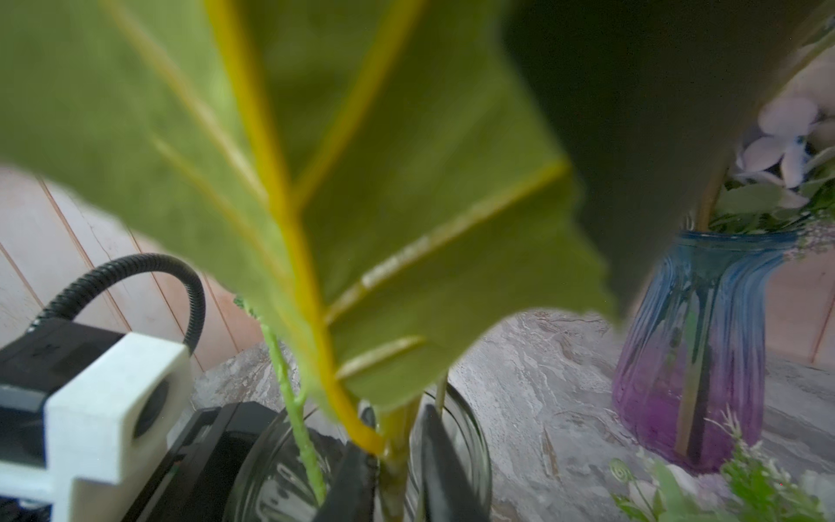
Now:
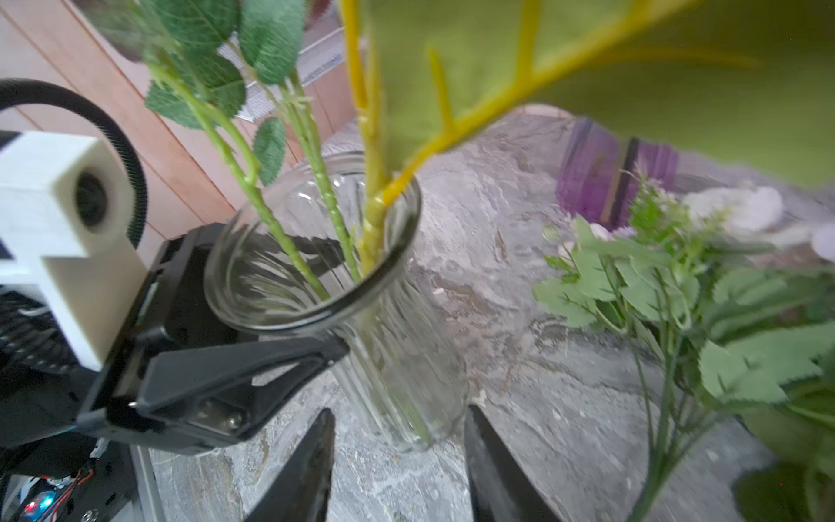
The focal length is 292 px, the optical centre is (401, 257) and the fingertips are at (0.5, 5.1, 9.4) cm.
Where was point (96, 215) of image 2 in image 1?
[148, 422]
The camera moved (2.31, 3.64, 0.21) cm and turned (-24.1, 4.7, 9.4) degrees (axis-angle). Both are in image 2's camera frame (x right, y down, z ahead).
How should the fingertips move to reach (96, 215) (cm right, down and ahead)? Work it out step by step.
In image 1: (148, 422)
Lens distortion: small, but non-square pixels can throw off triangulation
Depth by eye ≈ 10.2 cm
Right of the camera = (x − centre x) × depth ÷ focal length = (96 − 401) × 10.2 ÷ 292 = -10.7 cm
Down from the camera = (y − centre y) × depth ÷ focal length = (215 − 257) × 10.2 ÷ 292 = -1.5 cm
Offset = (right, down, depth) − fingertips = (-10.7, -1.5, 10.2) − (0.5, 5.1, 9.4) = (-11.2, -6.6, 0.8) cm
Between the fingers? no
